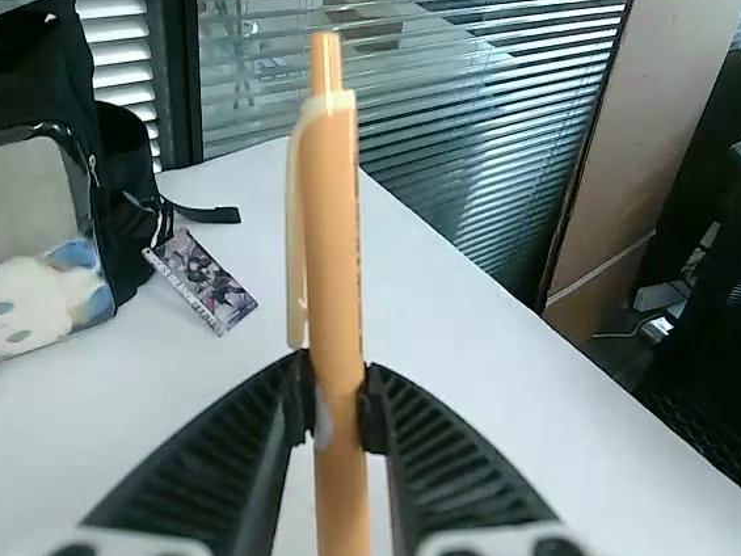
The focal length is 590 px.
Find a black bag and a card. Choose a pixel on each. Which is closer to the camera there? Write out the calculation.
Black bag: pixel (34, 159), depth ≈ 39.2 cm
Card: pixel (198, 283), depth ≈ 51.9 cm
Comparison: 39.2 < 51.9
Closer: black bag
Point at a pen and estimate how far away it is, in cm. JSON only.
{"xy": [329, 224], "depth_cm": 12.5}
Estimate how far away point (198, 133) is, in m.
0.672
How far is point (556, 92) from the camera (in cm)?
101.1
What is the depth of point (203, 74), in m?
0.655
